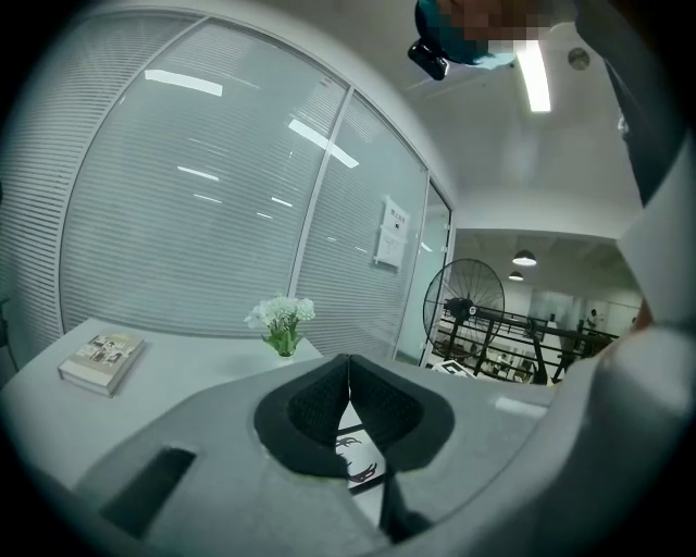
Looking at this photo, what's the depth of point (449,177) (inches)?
~74.6 in
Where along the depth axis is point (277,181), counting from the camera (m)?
~0.637 m
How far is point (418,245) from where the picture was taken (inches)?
~57.3 in
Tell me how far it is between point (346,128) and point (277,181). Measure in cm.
~59.1 cm
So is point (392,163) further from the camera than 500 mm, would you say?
yes
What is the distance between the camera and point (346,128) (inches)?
~31.8 in
